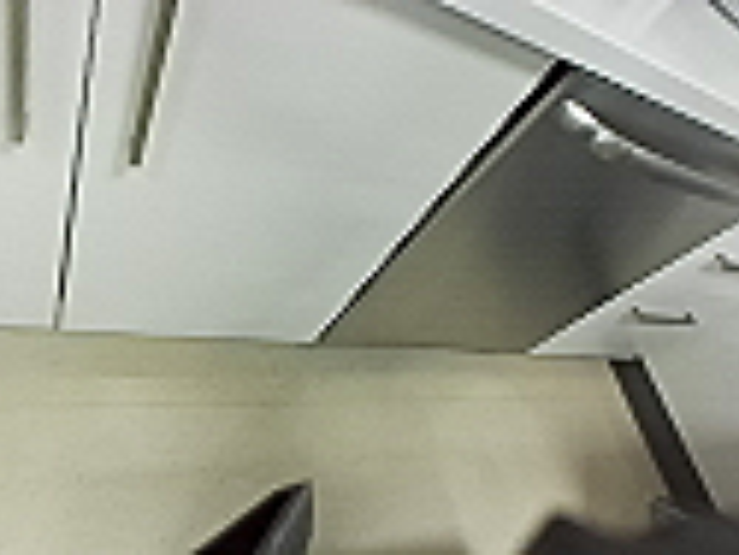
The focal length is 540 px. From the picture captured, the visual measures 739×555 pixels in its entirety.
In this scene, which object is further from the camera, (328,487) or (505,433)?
(505,433)

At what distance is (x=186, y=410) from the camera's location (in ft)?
3.405

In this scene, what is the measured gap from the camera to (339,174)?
0.710m

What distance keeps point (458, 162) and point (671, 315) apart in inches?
39.27

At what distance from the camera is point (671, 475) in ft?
5.117

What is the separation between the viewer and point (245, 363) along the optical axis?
3.772 ft

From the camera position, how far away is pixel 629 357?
5.562ft

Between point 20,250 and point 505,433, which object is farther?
point 505,433

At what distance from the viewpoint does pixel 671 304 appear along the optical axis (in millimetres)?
1346

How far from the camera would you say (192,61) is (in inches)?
21.13

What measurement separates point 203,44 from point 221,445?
0.759 metres

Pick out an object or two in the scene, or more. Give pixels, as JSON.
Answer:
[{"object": "dishwasher", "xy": [552, 239]}]

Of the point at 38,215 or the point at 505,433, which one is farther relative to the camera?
the point at 505,433

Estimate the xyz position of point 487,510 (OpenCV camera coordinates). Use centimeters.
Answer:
(27.5, 54.2, 123.6)

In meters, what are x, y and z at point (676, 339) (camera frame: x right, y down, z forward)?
(0.920, 0.186, 1.579)

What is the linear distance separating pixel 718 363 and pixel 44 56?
5.487ft

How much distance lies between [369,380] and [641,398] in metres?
0.939

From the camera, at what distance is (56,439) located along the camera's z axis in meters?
0.914
